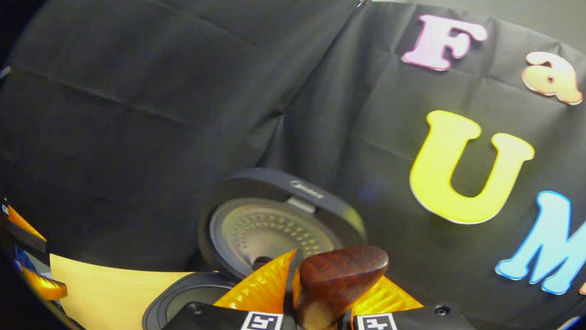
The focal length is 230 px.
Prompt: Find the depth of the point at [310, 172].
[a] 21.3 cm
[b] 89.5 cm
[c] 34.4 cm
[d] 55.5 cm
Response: [b]

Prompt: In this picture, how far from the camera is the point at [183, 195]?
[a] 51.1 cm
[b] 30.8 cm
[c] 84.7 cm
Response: [c]

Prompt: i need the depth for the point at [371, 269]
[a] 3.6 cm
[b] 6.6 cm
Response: [b]

